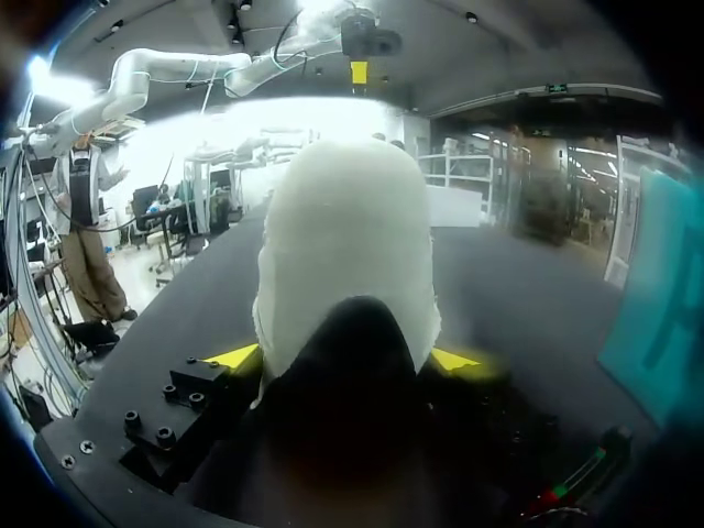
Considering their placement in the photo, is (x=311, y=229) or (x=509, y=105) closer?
(x=311, y=229)

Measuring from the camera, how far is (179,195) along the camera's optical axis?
5.620ft

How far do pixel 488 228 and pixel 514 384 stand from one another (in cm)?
57.0

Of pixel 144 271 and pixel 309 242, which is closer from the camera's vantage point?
pixel 309 242

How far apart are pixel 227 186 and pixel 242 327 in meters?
4.15

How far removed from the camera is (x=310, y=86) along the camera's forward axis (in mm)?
3404

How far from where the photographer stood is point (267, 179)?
12.204 feet

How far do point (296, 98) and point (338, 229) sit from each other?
4.69m

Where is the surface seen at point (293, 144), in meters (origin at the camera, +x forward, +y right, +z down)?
(2.240, -0.563, -1.331)

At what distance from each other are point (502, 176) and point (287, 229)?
149.18 inches

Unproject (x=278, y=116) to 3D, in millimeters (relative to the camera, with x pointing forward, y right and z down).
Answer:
(3500, -1213, -2775)

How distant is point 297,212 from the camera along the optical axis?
0.08m

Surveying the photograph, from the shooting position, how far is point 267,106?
338.3cm

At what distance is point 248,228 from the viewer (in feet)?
1.75

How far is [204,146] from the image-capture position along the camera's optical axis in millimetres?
1498

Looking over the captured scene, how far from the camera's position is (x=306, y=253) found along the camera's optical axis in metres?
0.08

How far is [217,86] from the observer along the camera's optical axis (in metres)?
2.90

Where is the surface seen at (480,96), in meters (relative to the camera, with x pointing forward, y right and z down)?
(2.742, 2.394, -3.020)

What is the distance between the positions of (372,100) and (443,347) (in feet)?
17.24

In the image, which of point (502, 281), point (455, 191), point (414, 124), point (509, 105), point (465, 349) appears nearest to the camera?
point (465, 349)

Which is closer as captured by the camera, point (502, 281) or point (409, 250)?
point (409, 250)

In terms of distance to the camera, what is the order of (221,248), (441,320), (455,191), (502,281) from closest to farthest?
(441,320), (502,281), (221,248), (455,191)

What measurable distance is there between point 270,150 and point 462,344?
2923 mm
